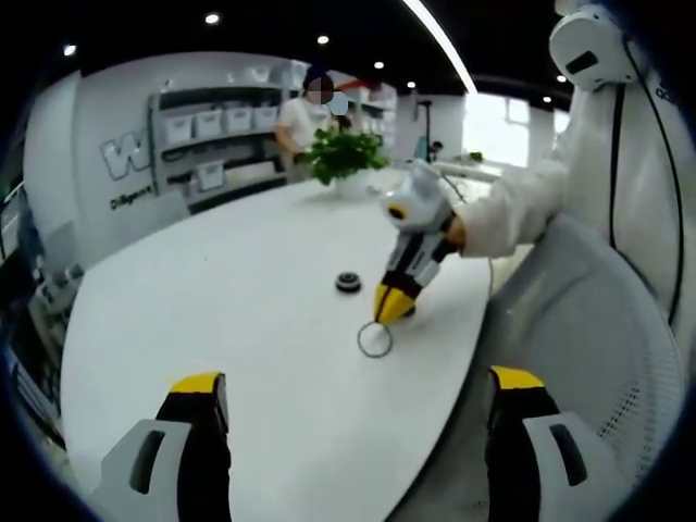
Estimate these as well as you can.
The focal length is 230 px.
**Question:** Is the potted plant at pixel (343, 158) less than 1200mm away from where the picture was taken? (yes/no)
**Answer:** yes

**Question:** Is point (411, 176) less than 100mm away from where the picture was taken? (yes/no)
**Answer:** no

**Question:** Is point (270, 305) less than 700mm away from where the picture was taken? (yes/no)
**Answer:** yes

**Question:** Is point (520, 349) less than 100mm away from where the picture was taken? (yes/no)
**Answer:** no

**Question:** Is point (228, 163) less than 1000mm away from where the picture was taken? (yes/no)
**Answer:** no

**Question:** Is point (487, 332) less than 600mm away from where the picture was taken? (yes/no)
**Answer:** yes

